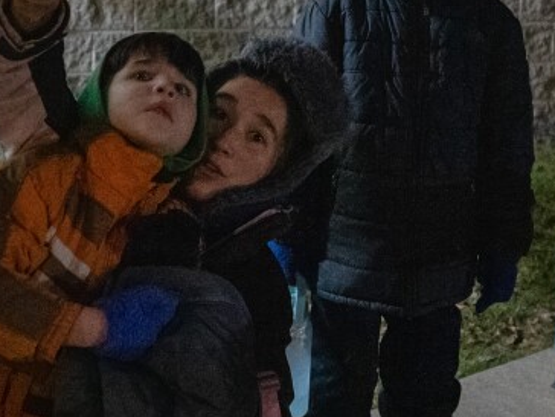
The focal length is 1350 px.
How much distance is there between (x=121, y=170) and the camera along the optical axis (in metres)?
2.12

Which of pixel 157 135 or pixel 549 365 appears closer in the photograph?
pixel 157 135

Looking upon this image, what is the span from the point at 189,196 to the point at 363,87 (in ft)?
2.90

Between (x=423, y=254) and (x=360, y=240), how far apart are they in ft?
0.50

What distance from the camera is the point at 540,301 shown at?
528cm

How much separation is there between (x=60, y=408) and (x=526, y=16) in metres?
5.82

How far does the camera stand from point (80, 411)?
2.09m

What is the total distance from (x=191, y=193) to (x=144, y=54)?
33 cm

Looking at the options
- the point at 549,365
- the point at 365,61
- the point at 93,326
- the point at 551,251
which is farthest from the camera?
the point at 551,251

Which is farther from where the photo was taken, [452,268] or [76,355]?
[452,268]

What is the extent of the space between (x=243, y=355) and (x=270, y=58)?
0.55m

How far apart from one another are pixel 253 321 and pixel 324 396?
92cm

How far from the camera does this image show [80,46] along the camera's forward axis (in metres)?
7.08

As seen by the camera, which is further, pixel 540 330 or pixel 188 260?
pixel 540 330

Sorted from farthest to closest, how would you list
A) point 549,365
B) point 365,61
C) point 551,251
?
point 551,251 > point 549,365 > point 365,61

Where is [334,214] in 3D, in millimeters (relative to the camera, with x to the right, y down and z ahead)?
(136, 15, 3231)

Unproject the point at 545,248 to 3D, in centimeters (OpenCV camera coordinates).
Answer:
(117, 17, 587)

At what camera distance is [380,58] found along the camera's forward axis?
313 cm

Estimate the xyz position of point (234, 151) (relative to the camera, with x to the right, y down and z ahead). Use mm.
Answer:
(-74, -97, 2357)

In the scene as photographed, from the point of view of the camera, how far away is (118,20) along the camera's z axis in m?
7.06

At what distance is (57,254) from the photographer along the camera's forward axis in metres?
2.14

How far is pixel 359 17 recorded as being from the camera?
3.12m

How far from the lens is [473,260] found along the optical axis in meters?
3.31
